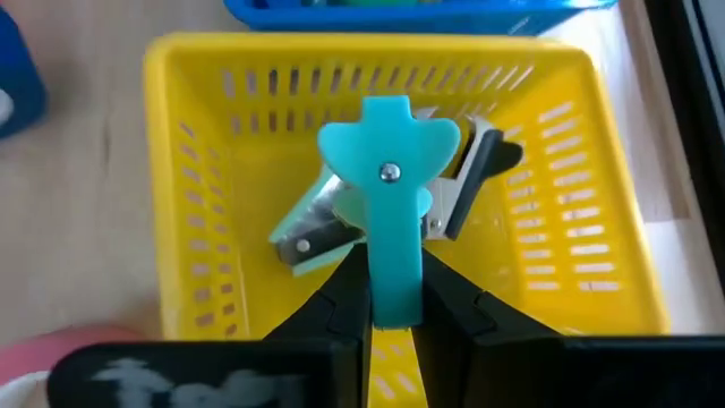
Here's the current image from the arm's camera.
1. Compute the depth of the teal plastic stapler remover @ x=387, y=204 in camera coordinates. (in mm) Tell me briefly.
I'd say 83 mm.
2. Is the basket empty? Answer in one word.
No
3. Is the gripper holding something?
Yes, the gripper is holding something.
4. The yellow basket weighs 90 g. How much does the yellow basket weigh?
The yellow basket weighs 90 g.
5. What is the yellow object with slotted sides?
It is a plastic basket.
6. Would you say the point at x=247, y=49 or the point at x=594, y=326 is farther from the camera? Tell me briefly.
Looks like the point at x=594, y=326.
